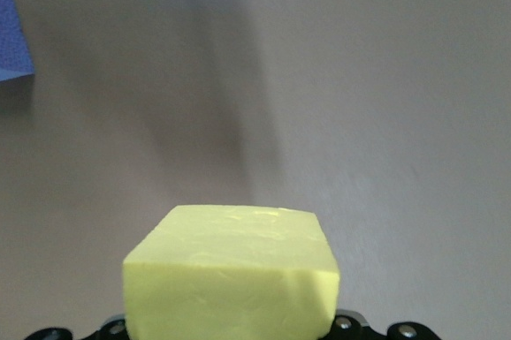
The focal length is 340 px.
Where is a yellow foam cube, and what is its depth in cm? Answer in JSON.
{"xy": [230, 286], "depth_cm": 10.1}
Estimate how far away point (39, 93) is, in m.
0.252
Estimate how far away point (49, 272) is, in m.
0.277
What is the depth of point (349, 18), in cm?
24.1
